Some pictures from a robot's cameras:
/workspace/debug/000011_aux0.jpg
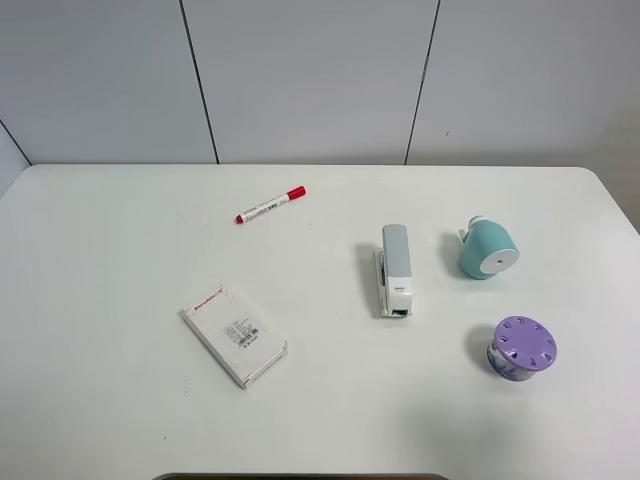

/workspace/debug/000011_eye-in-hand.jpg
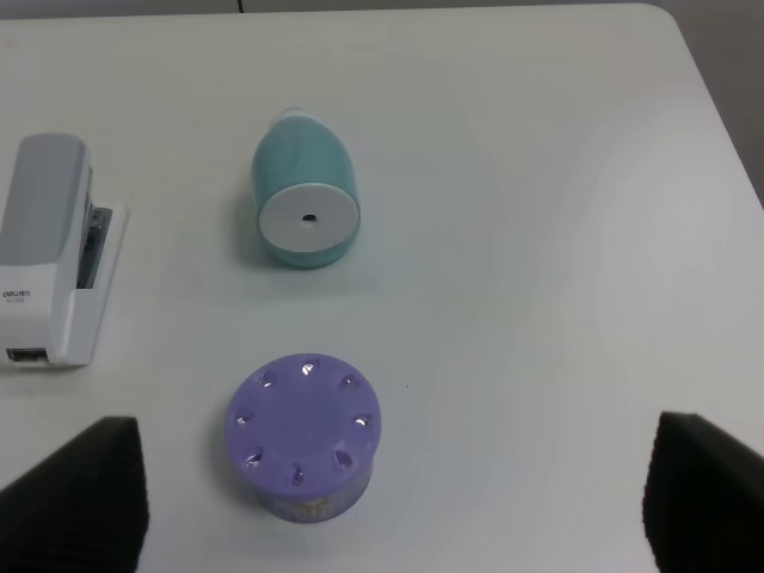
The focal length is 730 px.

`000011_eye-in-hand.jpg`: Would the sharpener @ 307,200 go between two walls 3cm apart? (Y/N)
N
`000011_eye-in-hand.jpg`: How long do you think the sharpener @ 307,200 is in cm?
10.0cm
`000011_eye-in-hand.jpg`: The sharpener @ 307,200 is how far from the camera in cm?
41.5cm
